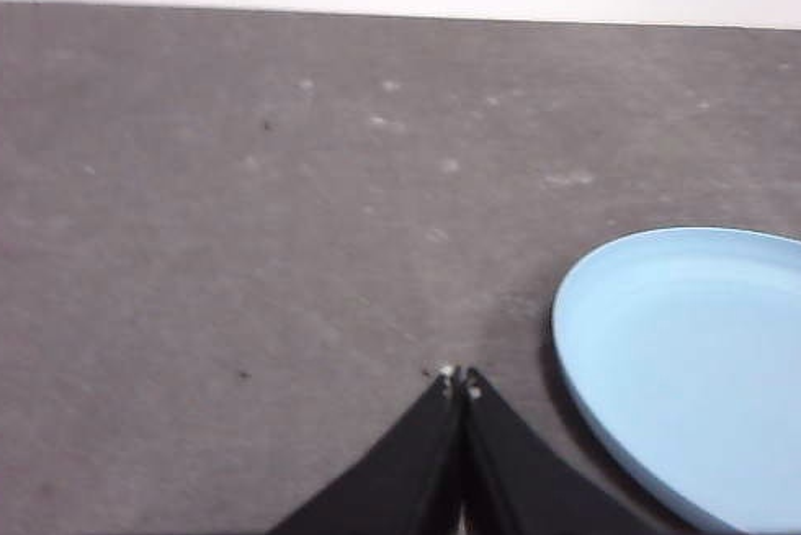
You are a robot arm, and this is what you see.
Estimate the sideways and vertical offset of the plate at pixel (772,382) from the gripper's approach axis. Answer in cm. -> 13.5 cm right and 9.9 cm down.
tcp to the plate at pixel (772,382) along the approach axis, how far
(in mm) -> ~178 mm.
